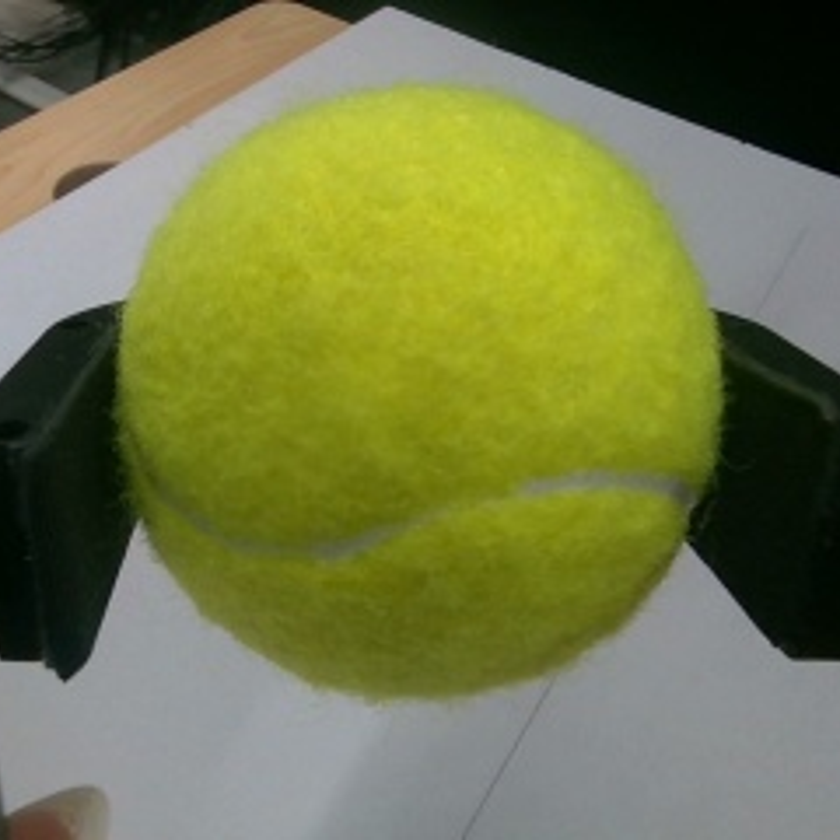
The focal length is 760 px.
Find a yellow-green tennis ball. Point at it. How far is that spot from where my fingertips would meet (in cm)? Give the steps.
Where the fingertips would meet: at (382, 386), depth ≈ 10.8 cm
Yellow-green tennis ball: at (418, 376), depth ≈ 6.9 cm
Ahead = object depth - fingertip depth = 6.9 - 10.8 = -3.9 cm
Right of the fingertips ≈ 0.2 cm
Down from the fingertips ≈ 0.1 cm
Distance = √(ahead² + right² + down²) = √((-3.9)² + 0.2² + 0.1²) = 3.9 cm
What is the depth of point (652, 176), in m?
0.41
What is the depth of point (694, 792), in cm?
21.5
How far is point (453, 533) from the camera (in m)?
0.07
